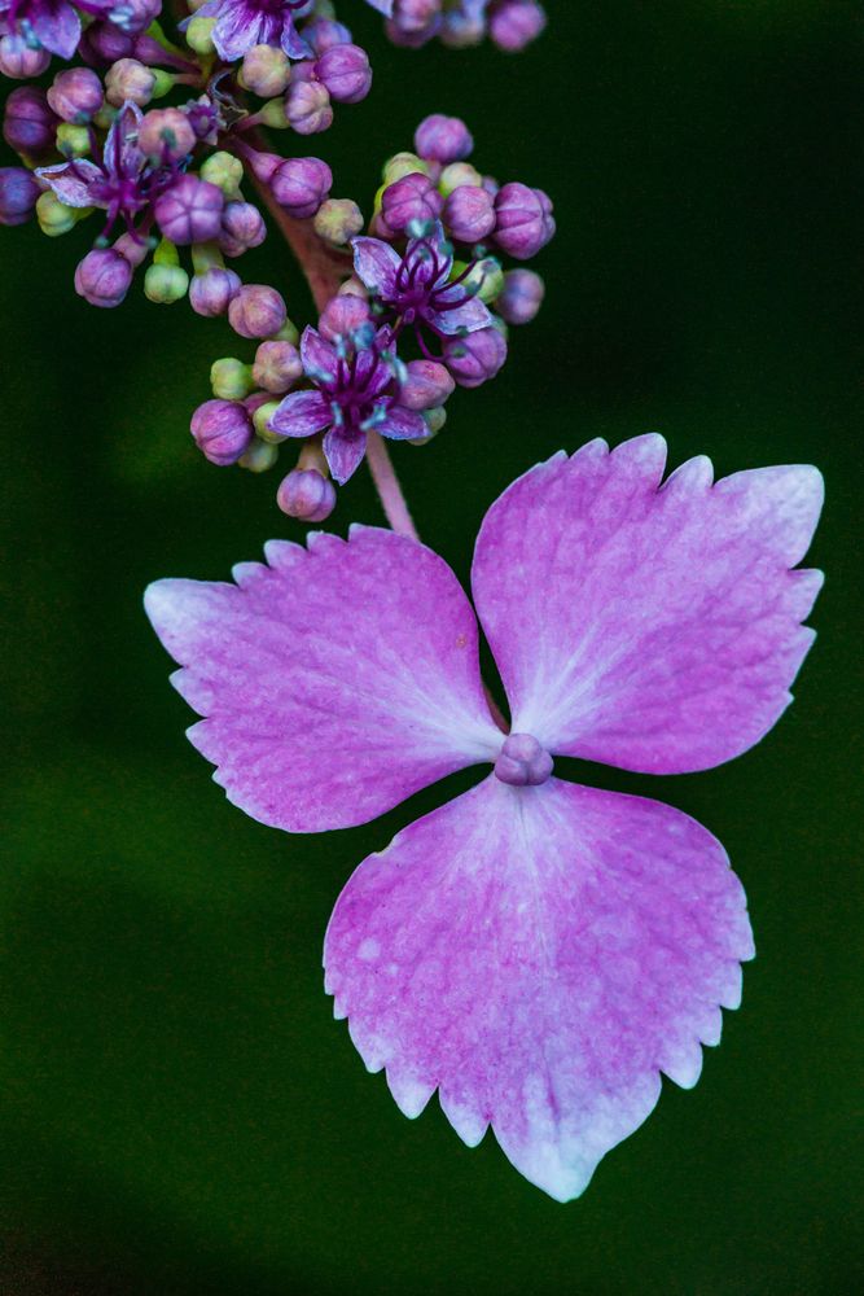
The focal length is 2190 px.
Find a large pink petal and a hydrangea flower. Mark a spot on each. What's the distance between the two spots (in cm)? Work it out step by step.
Large pink petal: at (542, 964), depth ≈ 13.0 cm
Hydrangea flower: at (529, 856), depth ≈ 13.1 cm
Difference across the image ≈ 0.6 cm
Depth difference = 13.1 - 13.0 = 0.1 cm
Distance = sqrt(difference across the image^2 + depth difference^2) = sqrt(0.6^2 + 0.1^2) = 0.6 cm
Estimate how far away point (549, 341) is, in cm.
15.4
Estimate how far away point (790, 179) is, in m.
0.156
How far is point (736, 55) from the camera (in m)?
0.153
